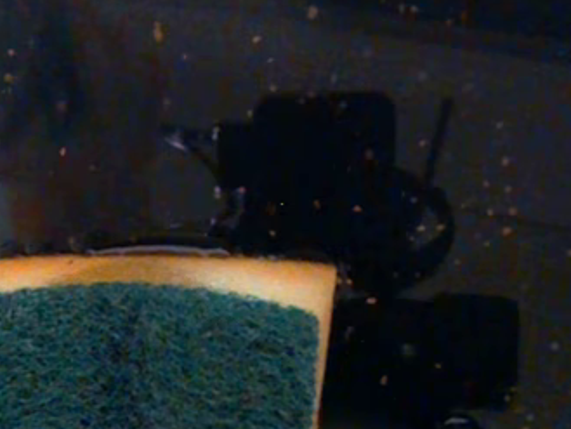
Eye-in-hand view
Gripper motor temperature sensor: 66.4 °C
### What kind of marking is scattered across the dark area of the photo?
Small light-coloured specks

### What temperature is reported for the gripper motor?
66.4 °C

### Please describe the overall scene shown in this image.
A sponge with a green, fibrous top and a yellowish-orange border occupies the lower left of the view. The rest of the scene is very dark and dotted with small light specks, with a black, angular silhouette near the centre and right.

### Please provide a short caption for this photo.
Green-topped sponge against a dark, speckled background

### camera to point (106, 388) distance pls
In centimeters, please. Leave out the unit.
7.1

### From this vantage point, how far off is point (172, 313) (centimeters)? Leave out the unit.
7.0

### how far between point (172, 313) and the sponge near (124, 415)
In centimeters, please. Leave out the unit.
1.6

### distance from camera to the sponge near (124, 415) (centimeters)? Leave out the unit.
7.2

